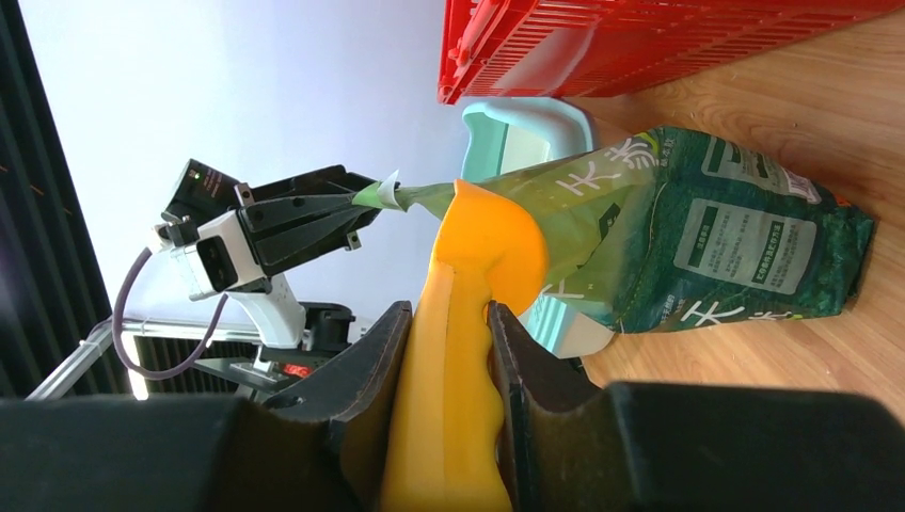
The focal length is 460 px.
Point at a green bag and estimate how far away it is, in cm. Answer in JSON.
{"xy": [699, 240], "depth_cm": 24.0}
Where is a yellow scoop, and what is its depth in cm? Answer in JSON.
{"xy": [438, 484], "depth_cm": 7.9}
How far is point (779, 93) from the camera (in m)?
0.345
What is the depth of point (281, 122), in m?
0.871
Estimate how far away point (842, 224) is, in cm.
25.4
